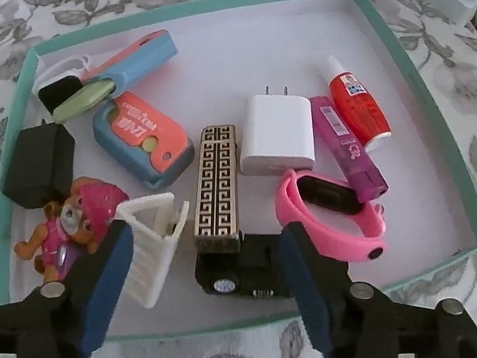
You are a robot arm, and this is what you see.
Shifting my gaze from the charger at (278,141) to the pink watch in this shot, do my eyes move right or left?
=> Right
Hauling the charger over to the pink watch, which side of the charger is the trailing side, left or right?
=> Left
